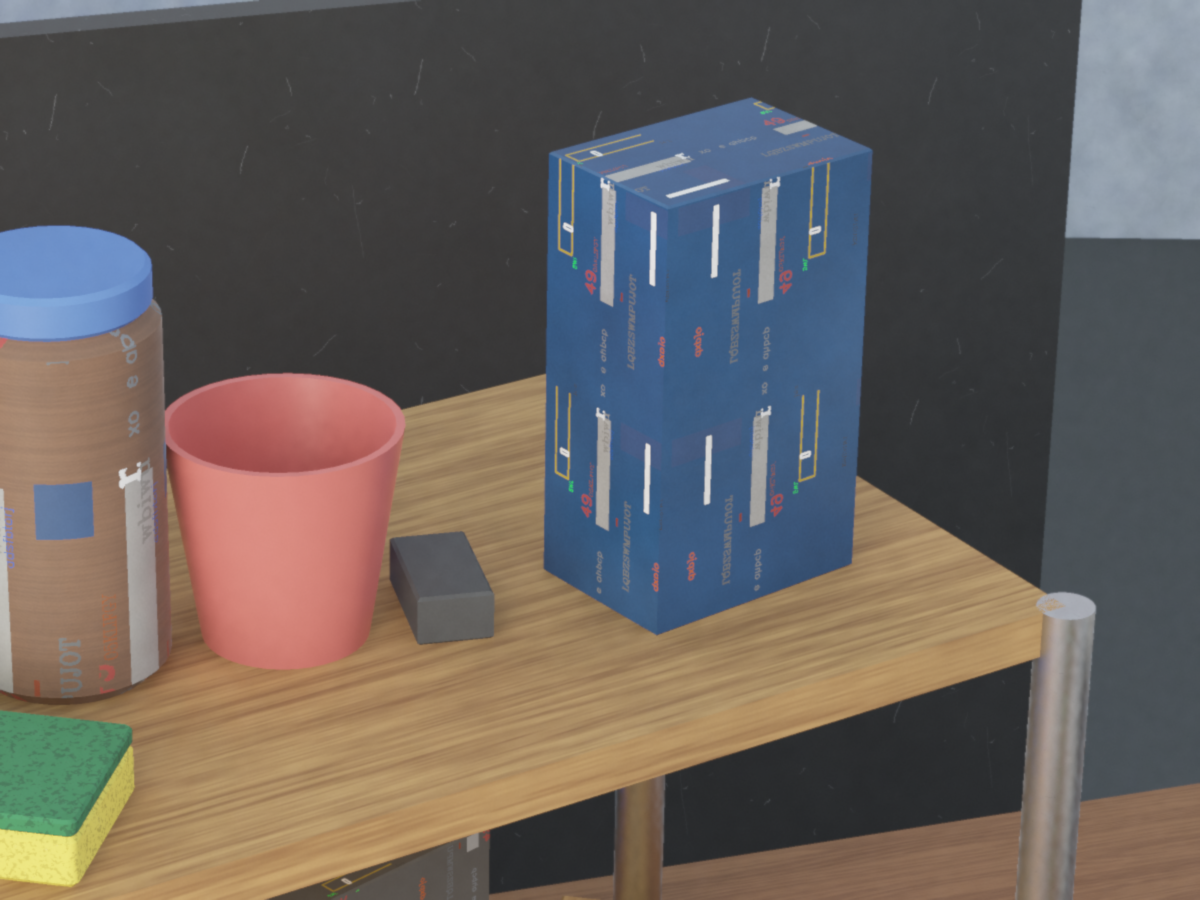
Could you estimate how far the box located at (703, 360) is from the camera? Tell me briefly. -> Somewhere near 137cm.
the point at (874, 410) further than 500cm from cam
True or false? -> False.
Between the block located at (441, 588) and the point at (674, 796), how much farther out is the latter? Tell me briefly. -> It's 74cm deeper.
the depth at the cup located at (284, 531)? Tell me briefly. -> Approximately 135cm.
Tell me the distance from the viewpoint to the point at (521, 482). Tell me briefly. -> 152cm.
Depth reading at the point at (905, 134)? Tell me briefly. -> It's roughly 202cm from the lens.
